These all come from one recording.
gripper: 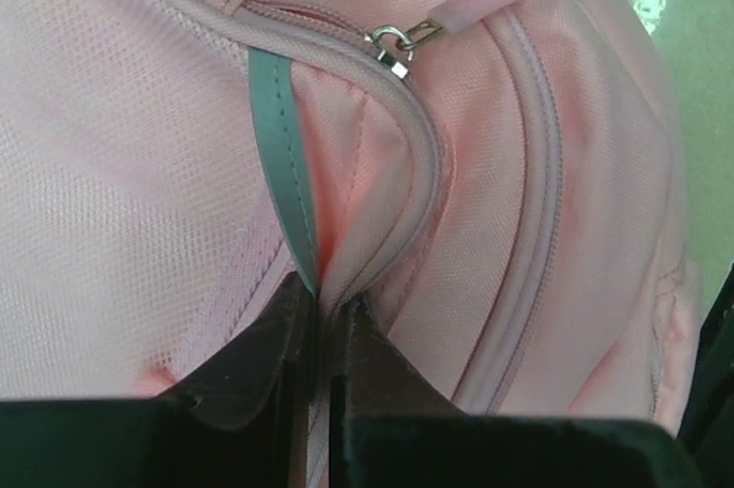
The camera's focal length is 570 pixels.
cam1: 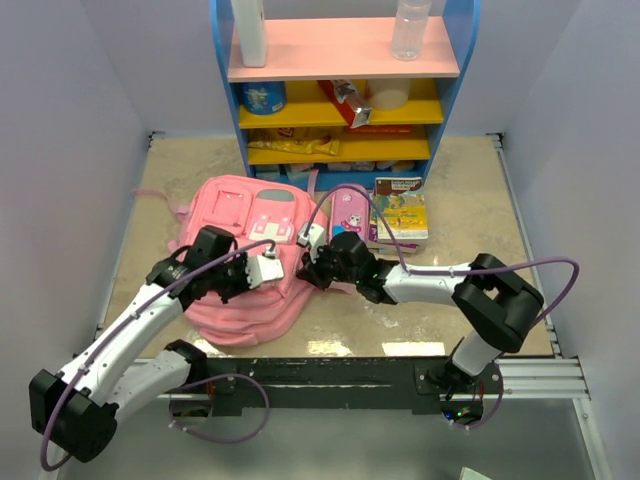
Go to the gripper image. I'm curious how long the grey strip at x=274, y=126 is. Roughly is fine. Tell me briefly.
close to 2 inches
